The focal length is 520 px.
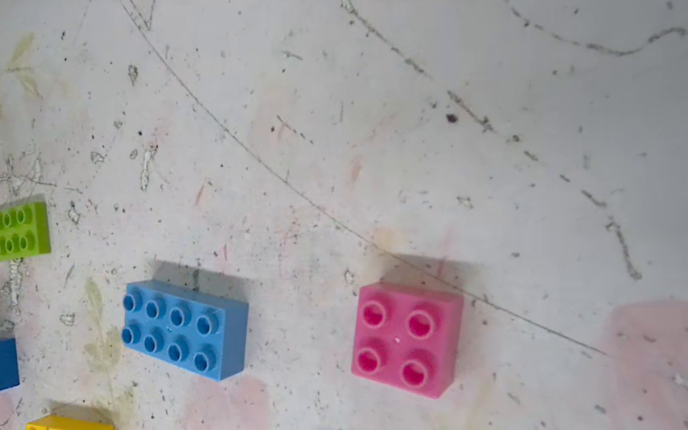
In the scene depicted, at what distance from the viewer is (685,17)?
0.183 meters

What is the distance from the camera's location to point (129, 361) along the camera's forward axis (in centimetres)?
27.1

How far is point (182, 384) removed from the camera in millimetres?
256

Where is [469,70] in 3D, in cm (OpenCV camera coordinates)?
(4.0, -4.6, 20.5)

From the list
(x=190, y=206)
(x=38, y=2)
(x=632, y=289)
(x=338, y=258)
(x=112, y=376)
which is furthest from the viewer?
(x=38, y=2)

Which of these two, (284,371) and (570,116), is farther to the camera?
(284,371)

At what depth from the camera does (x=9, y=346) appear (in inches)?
12.22

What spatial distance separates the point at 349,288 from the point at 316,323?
21 millimetres

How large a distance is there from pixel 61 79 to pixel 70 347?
15.6 cm

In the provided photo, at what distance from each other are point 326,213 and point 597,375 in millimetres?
106

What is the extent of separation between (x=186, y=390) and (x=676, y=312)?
19.8 centimetres

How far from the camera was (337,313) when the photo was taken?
0.223 meters

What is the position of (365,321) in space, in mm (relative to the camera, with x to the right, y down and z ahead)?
(6, 36, 193)

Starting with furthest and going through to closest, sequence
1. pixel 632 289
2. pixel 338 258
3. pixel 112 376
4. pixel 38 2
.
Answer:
pixel 38 2
pixel 112 376
pixel 338 258
pixel 632 289

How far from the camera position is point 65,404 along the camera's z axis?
294 mm

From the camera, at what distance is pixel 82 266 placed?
28.7 cm

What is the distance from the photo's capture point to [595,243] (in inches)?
7.49

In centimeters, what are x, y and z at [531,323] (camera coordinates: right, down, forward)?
(6.0, 3.6, 19.7)

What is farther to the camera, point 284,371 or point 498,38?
point 284,371

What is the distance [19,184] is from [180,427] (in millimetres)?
190

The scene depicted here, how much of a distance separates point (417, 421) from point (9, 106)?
30.9 cm

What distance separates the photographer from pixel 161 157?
0.856 feet

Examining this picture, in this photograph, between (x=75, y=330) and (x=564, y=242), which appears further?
(x=75, y=330)
